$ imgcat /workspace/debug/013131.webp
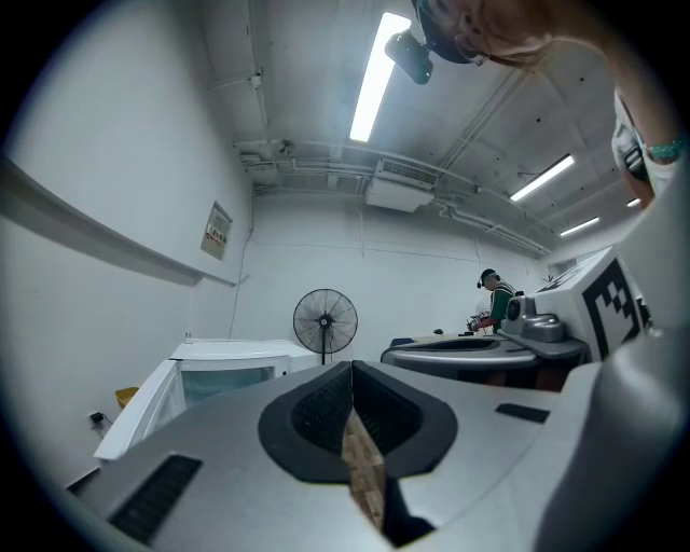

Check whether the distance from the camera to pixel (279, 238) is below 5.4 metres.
yes
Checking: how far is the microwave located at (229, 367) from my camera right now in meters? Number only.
0.36
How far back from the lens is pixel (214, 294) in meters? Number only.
1.50
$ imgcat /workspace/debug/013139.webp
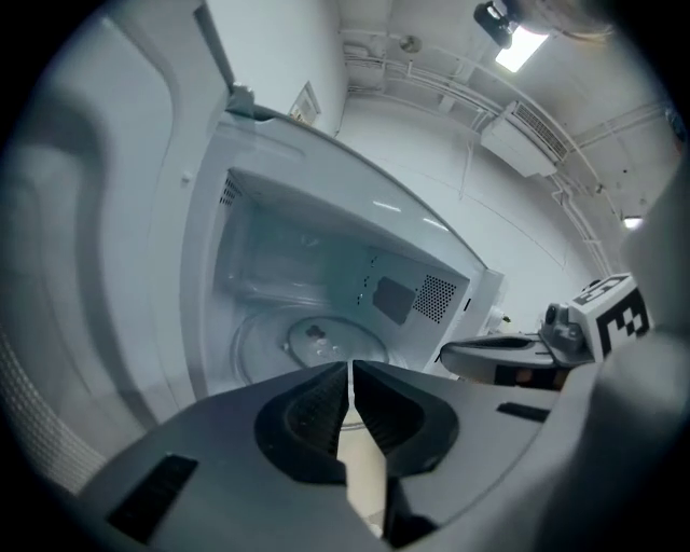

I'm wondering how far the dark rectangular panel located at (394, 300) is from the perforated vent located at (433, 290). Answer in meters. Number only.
0.09
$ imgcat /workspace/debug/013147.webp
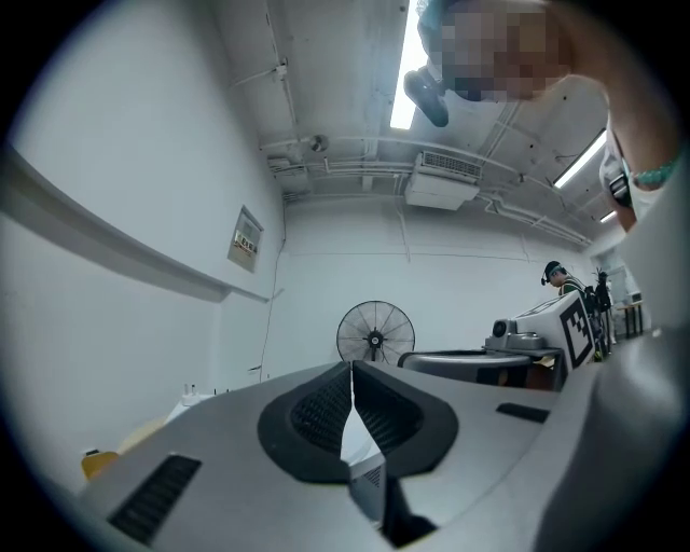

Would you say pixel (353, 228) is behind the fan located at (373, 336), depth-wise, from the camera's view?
yes
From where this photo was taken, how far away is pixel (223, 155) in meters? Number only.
0.91
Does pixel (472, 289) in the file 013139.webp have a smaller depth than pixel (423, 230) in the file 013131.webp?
yes
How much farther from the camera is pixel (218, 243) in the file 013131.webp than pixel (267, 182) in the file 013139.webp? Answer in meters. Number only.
1.44
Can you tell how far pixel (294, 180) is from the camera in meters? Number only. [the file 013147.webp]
1.95
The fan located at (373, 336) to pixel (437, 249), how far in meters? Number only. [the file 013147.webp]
1.49
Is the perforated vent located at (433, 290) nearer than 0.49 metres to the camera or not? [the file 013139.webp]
yes
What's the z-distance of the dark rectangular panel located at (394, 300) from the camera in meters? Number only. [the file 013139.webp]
0.32
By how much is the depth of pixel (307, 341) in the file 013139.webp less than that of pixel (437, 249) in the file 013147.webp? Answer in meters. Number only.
1.83
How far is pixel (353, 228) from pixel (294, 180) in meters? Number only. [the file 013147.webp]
1.04
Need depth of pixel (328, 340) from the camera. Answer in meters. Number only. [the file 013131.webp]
1.86
